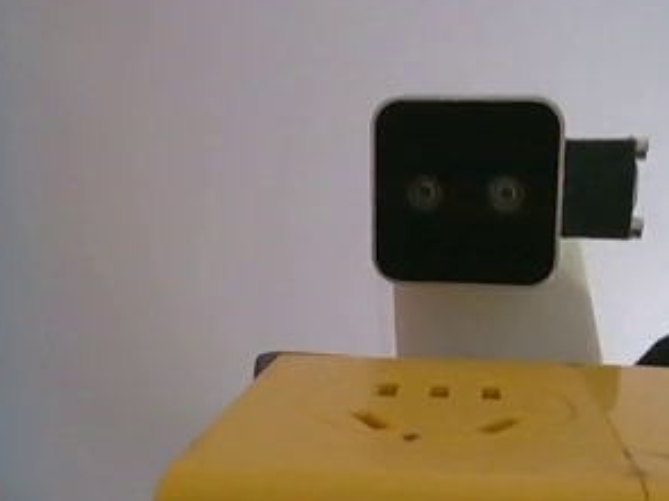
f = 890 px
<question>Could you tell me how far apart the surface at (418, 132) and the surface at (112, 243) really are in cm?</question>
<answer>59</answer>
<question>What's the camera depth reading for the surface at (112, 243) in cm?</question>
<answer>75</answer>
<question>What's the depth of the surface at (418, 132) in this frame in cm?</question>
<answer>20</answer>
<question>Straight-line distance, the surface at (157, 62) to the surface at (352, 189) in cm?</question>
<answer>19</answer>
